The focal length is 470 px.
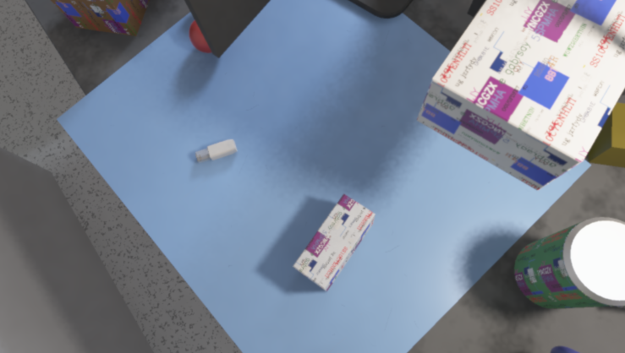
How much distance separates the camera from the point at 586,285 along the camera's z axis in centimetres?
34.8

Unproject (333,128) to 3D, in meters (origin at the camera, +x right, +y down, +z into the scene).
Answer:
(0.024, -0.054, 0.530)

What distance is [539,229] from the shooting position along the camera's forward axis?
48.1 cm

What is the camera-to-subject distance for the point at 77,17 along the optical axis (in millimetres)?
574

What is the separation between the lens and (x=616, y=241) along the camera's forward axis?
35.5 cm

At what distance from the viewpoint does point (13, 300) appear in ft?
2.382

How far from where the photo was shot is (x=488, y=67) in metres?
0.291

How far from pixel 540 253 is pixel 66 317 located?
78.4 cm

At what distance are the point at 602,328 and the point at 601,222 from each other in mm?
152

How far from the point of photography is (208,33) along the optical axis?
0.409 meters

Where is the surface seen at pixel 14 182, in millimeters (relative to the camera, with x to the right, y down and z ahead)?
(-635, 13, 990)

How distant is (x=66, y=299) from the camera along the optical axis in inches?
34.29

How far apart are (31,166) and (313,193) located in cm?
91.9

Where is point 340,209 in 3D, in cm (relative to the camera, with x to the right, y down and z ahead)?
(2.7, 3.1, 45.2)

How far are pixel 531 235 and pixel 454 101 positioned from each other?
25.1 centimetres

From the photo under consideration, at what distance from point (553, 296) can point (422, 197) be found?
0.154 metres

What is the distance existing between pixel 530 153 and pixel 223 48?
11.29 inches

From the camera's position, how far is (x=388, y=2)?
561 millimetres
